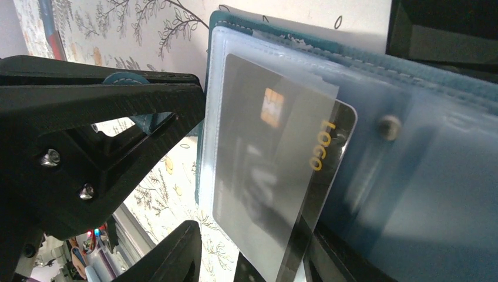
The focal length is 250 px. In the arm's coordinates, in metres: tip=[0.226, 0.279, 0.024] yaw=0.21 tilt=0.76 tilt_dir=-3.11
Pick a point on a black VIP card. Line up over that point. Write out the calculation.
Black VIP card: pixel (288, 126)
Spot straight below the gripper: (263, 227)
Gap right in the image ≈ 0.010 m
Gap up in the image ≈ 0.043 m
Image right, in the arm's axes = (cos(yaw), sin(yaw)) = (cos(0.21), sin(0.21)) = (0.978, 0.208)
Image up, in the arm's axes = (-sin(yaw), cos(yaw)) = (-0.208, 0.978)
Move = gap right · image right + gap up · image up = 0.010 · (0.978, 0.208) + 0.043 · (-0.208, 0.978) = (0.001, 0.044) m
Goal = tip + move = (0.226, 0.279) + (0.001, 0.044) = (0.227, 0.323) m
Distance to move = √(0.001² + 0.044²) = 0.044 m
Lined up before moving (within 0.02 m)? 0.044 ≥ 0.02, so no
